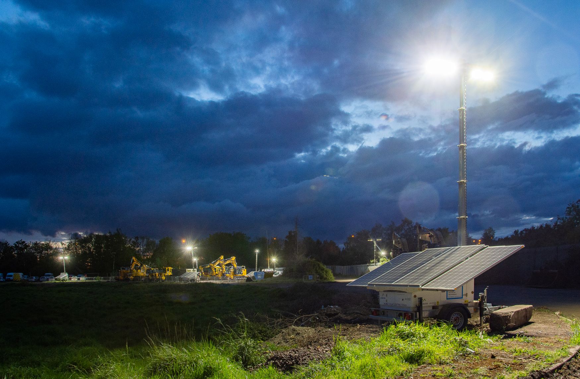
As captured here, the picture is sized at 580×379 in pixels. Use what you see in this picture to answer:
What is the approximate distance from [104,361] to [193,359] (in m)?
3.46

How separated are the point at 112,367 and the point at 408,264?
31.3ft

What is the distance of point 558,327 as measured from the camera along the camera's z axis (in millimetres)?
10648

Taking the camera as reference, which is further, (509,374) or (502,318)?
(502,318)

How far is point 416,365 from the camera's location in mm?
6582

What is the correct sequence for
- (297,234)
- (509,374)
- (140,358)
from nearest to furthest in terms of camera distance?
(509,374) → (140,358) → (297,234)

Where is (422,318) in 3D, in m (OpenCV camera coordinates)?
(3.56, 3.46, 10.56)

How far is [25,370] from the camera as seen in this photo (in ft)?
34.4

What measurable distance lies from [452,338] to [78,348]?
41.5 ft

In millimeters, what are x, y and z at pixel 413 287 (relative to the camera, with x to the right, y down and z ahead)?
(3325, 2637, 10641)

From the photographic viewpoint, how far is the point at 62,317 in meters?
24.0

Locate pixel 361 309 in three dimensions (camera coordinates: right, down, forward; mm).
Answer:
(3059, 5164, 16938)

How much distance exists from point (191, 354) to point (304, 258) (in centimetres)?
5254

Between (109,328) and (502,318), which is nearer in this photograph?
(502,318)

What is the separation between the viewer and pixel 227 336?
12.4 metres

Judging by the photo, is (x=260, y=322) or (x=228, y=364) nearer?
(x=228, y=364)

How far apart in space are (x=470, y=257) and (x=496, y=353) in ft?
16.1

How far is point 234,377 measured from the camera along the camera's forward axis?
24.2ft

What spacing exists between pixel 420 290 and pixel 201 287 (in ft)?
117

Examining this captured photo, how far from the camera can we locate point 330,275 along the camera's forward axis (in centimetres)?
5262

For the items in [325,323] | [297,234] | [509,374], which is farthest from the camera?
[297,234]

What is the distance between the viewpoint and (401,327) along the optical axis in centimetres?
862

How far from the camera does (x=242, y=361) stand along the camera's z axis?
29.1 ft
